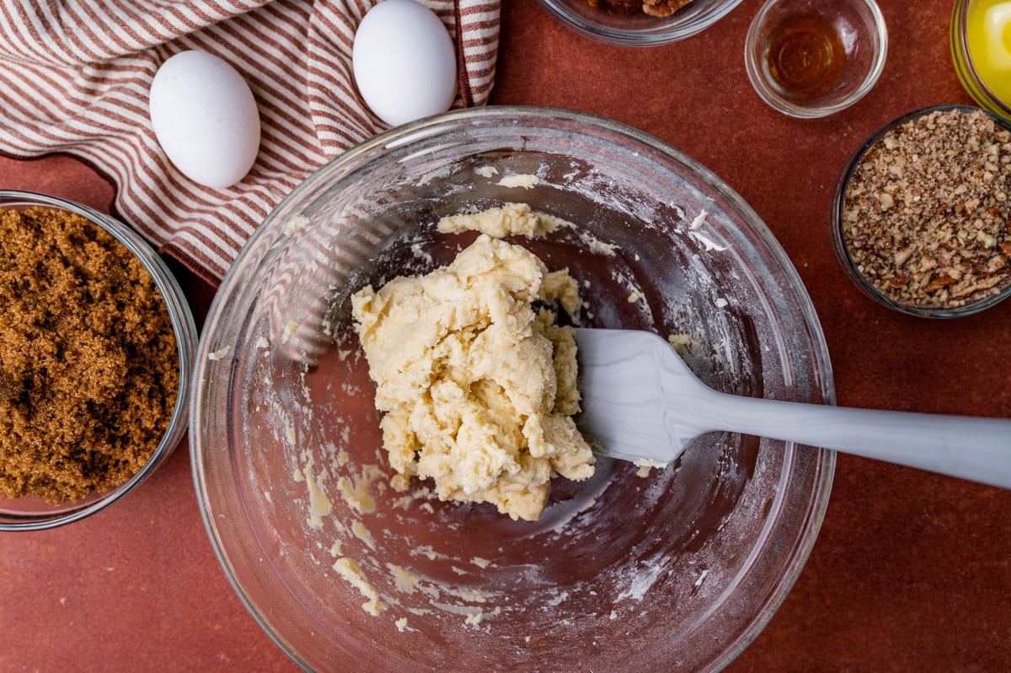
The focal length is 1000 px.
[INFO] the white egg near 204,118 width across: 42 mm
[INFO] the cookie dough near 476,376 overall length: 111 mm
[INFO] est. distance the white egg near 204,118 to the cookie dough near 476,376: 151 mm
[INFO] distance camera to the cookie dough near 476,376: 373 mm
